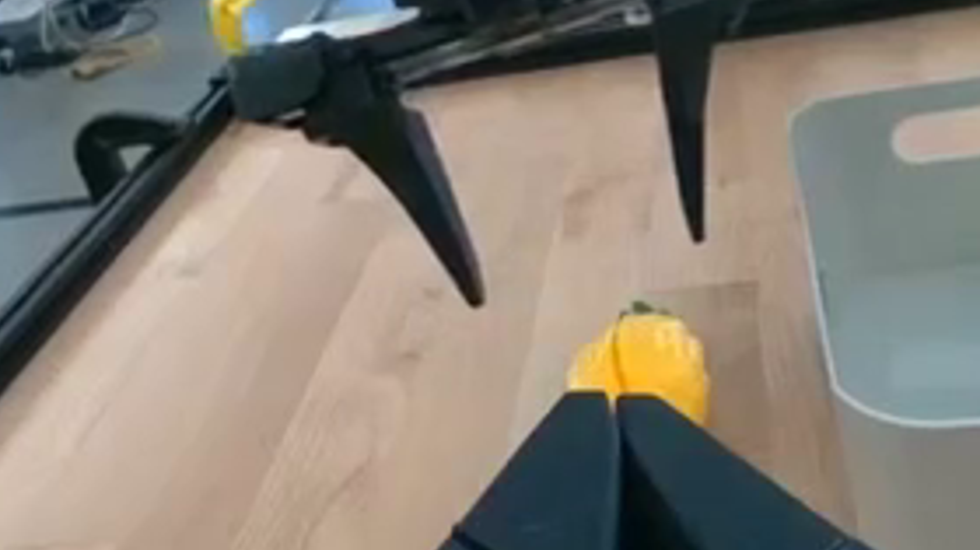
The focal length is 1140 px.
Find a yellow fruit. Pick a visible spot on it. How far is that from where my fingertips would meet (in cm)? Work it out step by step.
Where the fingertips would meet: at (621, 454), depth ≈ 11.0 cm
Yellow fruit: at (642, 355), depth ≈ 37.6 cm
Ahead = object depth - fingertip depth = 37.6 - 11.0 = 26.6 cm
Right of the fingertips ≈ 3.1 cm
Down from the fingertips ≈ 1.4 cm
Straight-line distance = √(ahead² + right² + down²) = √(26.6² + 3.1² + 1.4²) = 26.8 cm
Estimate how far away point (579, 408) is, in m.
0.103
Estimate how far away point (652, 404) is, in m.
0.106
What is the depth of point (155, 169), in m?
0.697
